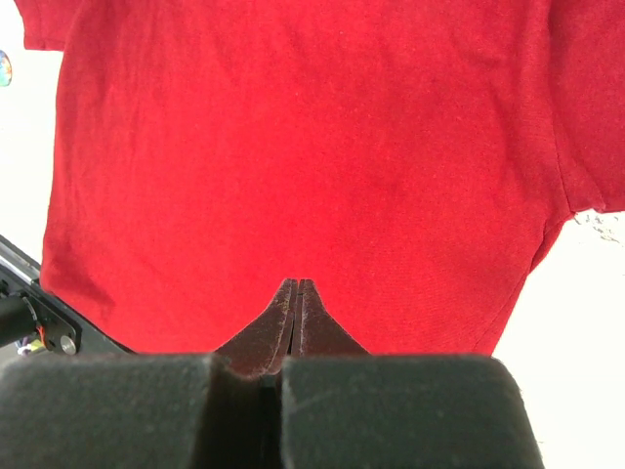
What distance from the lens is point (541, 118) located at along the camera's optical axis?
228mm

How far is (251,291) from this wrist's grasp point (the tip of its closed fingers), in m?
0.224

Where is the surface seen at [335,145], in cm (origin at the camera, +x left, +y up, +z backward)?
(-1.6, 7.0, -29.4)

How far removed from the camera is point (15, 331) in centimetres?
51.3

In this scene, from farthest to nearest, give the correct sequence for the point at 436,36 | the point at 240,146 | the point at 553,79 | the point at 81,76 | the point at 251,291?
1. the point at 81,76
2. the point at 251,291
3. the point at 240,146
4. the point at 436,36
5. the point at 553,79

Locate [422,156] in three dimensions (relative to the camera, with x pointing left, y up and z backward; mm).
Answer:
(-75, 56, -267)

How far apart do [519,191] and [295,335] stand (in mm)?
211

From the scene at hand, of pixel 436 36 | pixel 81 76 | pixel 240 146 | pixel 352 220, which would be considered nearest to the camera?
pixel 436 36

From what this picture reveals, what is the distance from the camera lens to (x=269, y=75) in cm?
30.3

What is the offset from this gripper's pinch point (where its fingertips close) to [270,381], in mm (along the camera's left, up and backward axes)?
(-1, 3, 105)

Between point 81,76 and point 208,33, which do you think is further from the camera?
point 81,76

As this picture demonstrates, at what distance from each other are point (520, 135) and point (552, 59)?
45 mm

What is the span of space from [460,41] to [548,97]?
63 mm

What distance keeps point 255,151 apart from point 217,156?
0.136 ft

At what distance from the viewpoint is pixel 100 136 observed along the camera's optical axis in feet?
1.322

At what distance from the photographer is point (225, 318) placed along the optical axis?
0.388 metres

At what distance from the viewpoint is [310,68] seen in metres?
0.288

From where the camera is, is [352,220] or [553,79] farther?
[352,220]

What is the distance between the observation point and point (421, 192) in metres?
0.274

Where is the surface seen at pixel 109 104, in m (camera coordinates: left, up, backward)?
(0.209, 0.135, -0.386)

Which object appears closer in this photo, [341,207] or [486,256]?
[486,256]

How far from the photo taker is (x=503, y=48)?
229 mm

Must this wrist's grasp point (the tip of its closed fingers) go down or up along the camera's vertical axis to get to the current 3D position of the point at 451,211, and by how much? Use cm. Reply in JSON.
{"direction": "up", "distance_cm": 3.7}

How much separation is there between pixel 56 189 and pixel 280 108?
32.5 centimetres

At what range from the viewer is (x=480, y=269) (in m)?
0.268

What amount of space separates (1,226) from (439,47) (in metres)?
0.613

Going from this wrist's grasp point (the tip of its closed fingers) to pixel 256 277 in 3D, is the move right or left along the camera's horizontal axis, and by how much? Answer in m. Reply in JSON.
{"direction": "left", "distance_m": 0.049}
